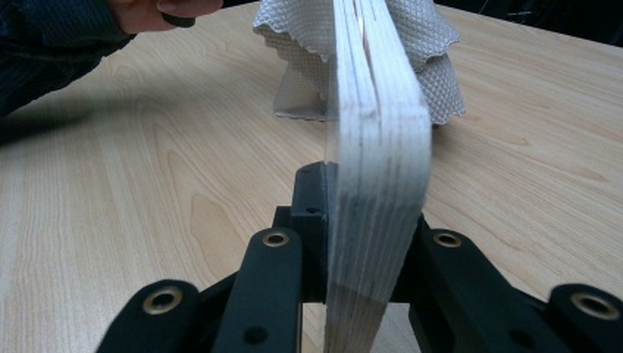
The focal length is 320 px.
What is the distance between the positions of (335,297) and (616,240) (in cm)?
18.9

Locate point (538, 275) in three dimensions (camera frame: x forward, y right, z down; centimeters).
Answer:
(15.8, 11.3, 5.0)

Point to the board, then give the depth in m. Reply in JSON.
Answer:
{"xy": [382, 146], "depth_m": 0.048}

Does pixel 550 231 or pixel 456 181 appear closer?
pixel 550 231

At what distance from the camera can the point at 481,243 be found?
0.17 meters

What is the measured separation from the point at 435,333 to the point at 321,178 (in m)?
0.05

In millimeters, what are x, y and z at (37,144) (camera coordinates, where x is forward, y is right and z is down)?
(263, -227, -26)

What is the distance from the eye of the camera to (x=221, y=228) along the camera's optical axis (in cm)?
18.9

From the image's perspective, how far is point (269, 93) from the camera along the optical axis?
312 mm

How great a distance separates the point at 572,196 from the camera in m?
0.20

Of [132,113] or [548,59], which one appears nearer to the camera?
[132,113]

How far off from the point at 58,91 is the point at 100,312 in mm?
293

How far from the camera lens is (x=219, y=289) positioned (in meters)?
0.07

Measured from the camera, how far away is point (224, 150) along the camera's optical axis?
0.25 metres

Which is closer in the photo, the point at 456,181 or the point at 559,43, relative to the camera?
the point at 456,181

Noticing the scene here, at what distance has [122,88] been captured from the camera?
0.34 m

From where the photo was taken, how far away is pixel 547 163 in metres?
0.22

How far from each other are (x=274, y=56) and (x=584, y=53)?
0.35 meters
